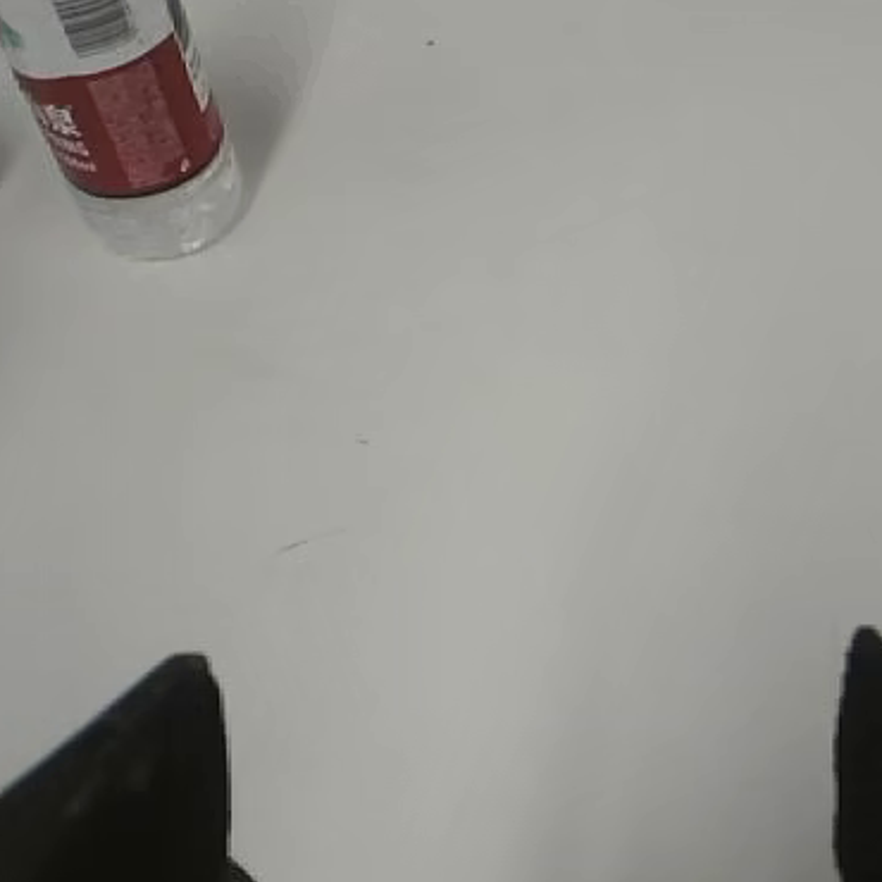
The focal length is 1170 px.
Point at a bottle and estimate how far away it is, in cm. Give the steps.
Pixel: (117, 108)
Edge pixels: (35, 120), (195, 50)
Apparent size = √((195 − 35)² + (120 − 50)²) = 175 px
True size ≈ 5.9 cm
Distance from the camera = focal length × true size ÷ apparent size = 1170 × 5.9 ÷ 175 = 39.4 cm
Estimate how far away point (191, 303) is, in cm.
44.9
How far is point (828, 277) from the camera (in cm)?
44.1
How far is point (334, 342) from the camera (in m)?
0.43
